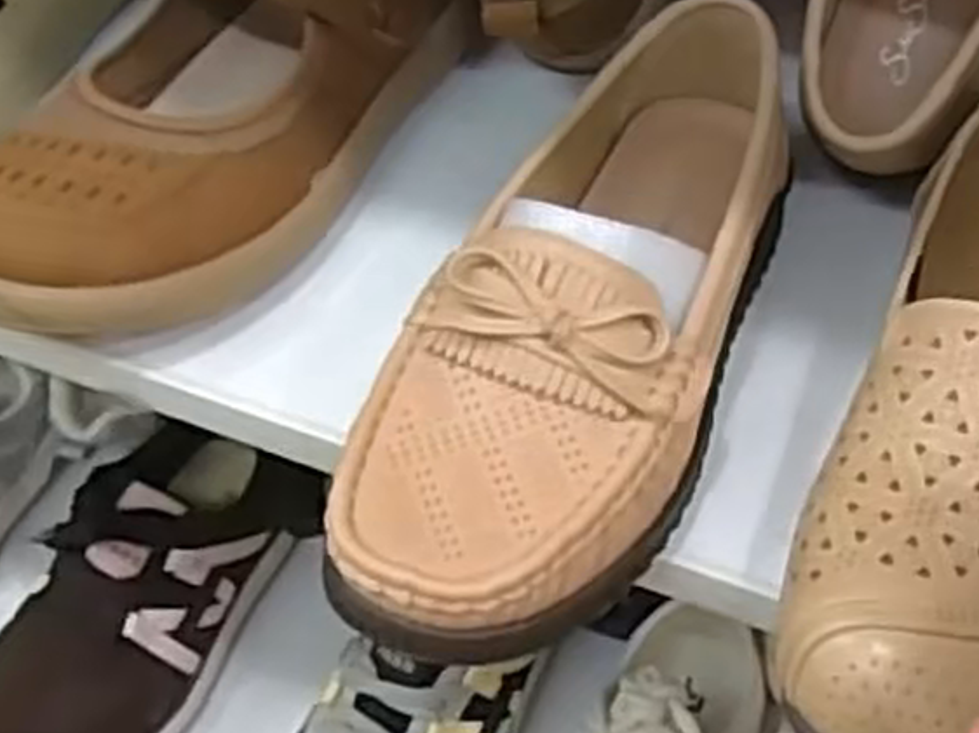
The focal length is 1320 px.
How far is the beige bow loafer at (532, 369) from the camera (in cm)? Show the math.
Edge pixels: (749, 2), (418, 663)
Actual size ≈ 22.0 cm
Size in the image = √((749 − 418)² + (663 − 2)²) = 739 px
Distance from the camera = focal length × actual size ÷ size in the image = 1320 × 22.0 ÷ 739 = 39.3 cm
